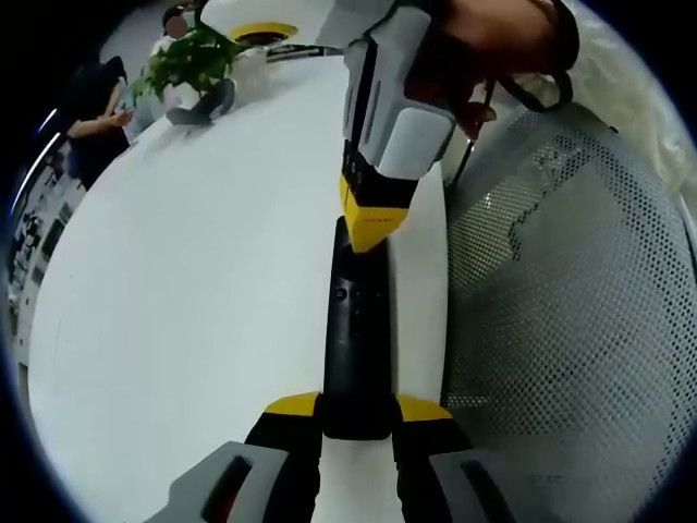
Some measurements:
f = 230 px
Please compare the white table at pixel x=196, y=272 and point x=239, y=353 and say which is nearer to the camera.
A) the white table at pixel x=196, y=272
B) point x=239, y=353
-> B)
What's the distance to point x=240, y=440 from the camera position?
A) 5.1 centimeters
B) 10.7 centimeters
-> B)
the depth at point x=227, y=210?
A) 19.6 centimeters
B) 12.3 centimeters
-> A)
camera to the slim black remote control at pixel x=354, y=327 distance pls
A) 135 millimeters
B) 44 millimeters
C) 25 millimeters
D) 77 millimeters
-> A)
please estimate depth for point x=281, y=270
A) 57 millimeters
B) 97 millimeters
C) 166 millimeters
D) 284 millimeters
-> C)
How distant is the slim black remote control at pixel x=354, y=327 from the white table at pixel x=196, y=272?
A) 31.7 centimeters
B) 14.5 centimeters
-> B)
